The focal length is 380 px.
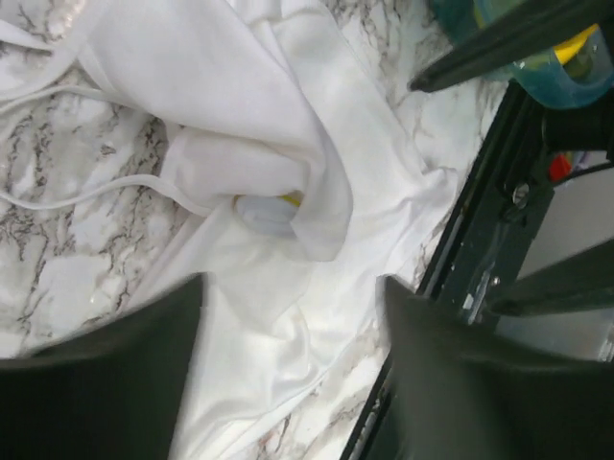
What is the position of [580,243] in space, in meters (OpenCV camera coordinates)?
(0.386, 0.013, 0.528)

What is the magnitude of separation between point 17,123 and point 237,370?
7.30 inches

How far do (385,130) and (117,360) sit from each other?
26.0 centimetres

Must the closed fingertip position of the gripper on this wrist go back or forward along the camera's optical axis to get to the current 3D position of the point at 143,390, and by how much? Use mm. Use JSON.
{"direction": "back", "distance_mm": 72}

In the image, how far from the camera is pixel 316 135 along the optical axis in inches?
6.42

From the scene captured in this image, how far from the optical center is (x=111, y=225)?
7.76 inches

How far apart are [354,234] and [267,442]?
17.3 cm

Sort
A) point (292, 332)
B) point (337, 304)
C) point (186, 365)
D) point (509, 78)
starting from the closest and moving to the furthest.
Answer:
1. point (186, 365)
2. point (292, 332)
3. point (337, 304)
4. point (509, 78)

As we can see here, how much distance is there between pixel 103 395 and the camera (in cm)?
6.2

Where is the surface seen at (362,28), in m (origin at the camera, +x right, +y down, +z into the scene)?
(0.037, -0.144, 0.260)

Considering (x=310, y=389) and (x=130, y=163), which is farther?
(x=310, y=389)

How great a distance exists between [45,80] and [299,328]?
21.1cm

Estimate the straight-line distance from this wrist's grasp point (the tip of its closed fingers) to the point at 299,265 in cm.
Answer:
11.8

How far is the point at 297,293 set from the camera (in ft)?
0.890

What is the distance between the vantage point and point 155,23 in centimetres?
17.6

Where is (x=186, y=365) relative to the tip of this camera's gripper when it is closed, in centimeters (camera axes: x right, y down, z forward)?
(-2.9, 1.9, -4.3)

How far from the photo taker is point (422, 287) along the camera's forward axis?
13.93 inches

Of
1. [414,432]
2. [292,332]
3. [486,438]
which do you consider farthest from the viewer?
[292,332]

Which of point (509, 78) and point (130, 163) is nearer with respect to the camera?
point (130, 163)

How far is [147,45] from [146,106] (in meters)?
0.029

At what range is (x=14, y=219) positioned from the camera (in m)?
0.174

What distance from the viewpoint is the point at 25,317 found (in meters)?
0.184

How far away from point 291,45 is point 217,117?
3.78 inches

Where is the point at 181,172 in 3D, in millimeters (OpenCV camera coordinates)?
(-66, -32, 195)

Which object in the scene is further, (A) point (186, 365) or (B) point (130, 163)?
(B) point (130, 163)

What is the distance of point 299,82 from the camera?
0.241 meters

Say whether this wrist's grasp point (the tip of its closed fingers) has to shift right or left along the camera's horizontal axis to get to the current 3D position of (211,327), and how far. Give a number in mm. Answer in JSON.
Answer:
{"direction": "left", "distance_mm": 27}
